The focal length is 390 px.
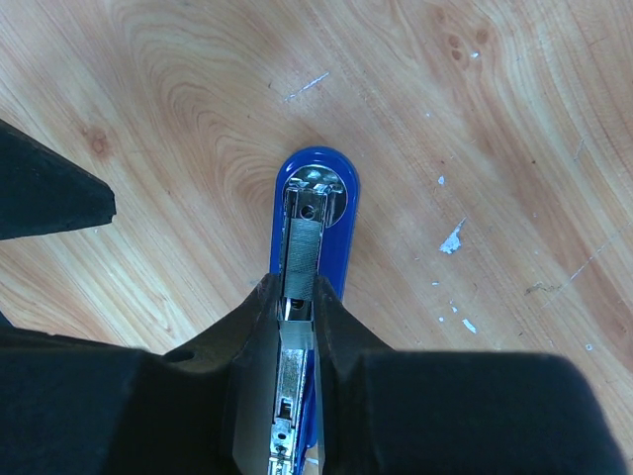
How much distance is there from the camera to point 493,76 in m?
0.15

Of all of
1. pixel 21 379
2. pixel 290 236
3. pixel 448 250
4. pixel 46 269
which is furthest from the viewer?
pixel 46 269

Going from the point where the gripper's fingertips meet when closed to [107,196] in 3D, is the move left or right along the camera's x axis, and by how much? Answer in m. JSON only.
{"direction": "left", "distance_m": 0.061}

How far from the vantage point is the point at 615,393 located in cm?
17.9

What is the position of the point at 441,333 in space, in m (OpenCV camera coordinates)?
(0.061, 0.047, 0.184)

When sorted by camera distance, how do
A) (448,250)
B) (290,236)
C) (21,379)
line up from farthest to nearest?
(448,250) → (290,236) → (21,379)

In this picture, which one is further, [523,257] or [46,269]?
[46,269]

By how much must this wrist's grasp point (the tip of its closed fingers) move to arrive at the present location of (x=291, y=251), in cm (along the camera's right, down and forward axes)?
(-0.2, -1.3, 0.4)

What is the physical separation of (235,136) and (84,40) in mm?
82

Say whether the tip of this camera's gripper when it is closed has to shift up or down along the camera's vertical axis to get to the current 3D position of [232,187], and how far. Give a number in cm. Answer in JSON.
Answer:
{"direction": "up", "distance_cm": 4.2}

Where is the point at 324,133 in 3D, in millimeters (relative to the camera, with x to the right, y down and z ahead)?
(5, -45, 169)

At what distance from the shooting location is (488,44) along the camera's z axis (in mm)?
152

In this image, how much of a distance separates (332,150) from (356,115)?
0.02 meters

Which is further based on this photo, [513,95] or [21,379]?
[513,95]

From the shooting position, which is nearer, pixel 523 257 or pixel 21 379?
pixel 21 379

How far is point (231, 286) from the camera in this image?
0.19 meters

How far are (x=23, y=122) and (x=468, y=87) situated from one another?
0.686 feet

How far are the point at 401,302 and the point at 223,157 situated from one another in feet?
0.35

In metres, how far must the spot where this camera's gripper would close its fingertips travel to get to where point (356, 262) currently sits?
0.04

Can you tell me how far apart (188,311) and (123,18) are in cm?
14.1

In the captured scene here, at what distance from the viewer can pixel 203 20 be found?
16.5 centimetres

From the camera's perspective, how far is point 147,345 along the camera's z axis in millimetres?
209

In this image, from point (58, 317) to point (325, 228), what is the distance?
0.16 meters

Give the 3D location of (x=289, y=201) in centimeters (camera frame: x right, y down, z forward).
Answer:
(-1.0, -1.3, 15.4)

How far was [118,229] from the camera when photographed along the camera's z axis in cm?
19.5

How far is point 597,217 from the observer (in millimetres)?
162

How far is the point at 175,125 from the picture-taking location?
178 mm
